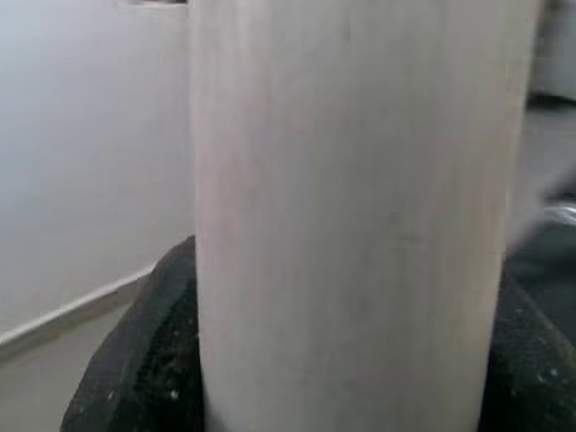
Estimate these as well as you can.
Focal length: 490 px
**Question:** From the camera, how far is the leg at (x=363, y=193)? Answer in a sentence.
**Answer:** The leg at (x=363, y=193) lies at roughly 5.2 centimeters from the camera.

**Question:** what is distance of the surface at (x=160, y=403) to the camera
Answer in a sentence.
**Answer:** In camera coordinates, the surface at (x=160, y=403) has a depth of 5.9 centimeters.

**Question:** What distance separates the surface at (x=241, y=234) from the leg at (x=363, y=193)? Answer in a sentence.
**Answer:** The direct distance between the surface at (x=241, y=234) and the leg at (x=363, y=193) works out to 1.4 centimeters.

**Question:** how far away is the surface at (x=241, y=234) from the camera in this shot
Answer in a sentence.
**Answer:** The photo places the surface at (x=241, y=234) at a depth of 5.5 centimeters.

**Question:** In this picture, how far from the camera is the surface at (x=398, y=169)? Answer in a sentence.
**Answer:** The surface at (x=398, y=169) lies at roughly 5.2 centimeters from the camera.

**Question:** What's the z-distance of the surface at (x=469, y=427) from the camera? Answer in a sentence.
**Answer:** The surface at (x=469, y=427) is at a depth of 6.2 centimeters.

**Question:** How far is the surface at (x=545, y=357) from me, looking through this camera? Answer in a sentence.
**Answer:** From the lens, the surface at (x=545, y=357) is about 6.1 centimeters away.

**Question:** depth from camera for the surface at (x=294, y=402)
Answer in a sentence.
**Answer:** The camera is separated from the surface at (x=294, y=402) by 5.5 centimeters.

